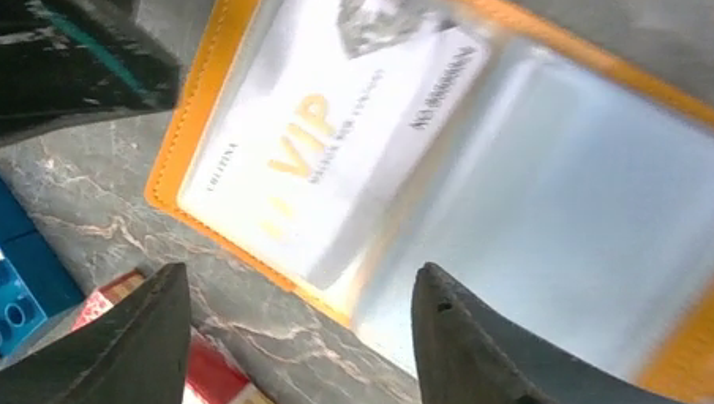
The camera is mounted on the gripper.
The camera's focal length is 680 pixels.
the spot at (128,381) camera distance (cm):
9.5
the spot at (97,67) distance from lens (cm):
14.6
farther one between the spot at (525,74) and the spot at (259,207):
spot at (259,207)
camera depth of the spot at (661,114) (cm):
16.1
the spot at (474,384) z-depth (cm):
9.7
the spot at (59,166) distance from viewpoint (cm):
23.6
dist the spot at (128,381) to the spot at (59,166) (cm):
16.3
